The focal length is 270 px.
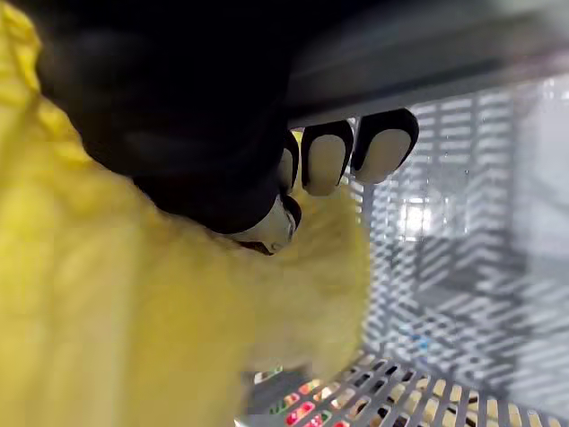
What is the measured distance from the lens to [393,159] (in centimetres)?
9.9

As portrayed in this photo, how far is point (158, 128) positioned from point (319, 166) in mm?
62

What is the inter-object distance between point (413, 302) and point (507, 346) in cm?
8.6

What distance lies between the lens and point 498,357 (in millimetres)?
256

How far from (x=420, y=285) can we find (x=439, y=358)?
7.6 cm

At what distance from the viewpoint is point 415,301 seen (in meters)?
0.301

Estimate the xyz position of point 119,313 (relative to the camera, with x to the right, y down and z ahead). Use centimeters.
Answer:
(-4.2, 2.5, 6.7)

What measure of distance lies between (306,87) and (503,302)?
0.982ft

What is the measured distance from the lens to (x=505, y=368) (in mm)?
251

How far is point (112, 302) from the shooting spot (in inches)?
2.60

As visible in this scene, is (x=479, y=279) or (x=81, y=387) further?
(x=479, y=279)

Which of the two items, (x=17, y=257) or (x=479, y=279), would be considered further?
(x=479, y=279)

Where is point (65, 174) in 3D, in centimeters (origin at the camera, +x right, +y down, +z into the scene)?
(-5.5, -1.0, 6.6)

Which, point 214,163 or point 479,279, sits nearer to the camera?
point 214,163

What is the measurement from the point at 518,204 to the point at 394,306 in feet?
0.511

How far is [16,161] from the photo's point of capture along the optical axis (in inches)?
2.39

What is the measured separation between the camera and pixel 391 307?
1.034 feet

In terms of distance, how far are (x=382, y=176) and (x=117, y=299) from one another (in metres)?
0.097

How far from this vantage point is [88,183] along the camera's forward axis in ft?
0.223

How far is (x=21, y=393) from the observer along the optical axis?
0.169 feet

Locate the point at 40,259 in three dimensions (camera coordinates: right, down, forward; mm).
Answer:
(-57, 11, 60)
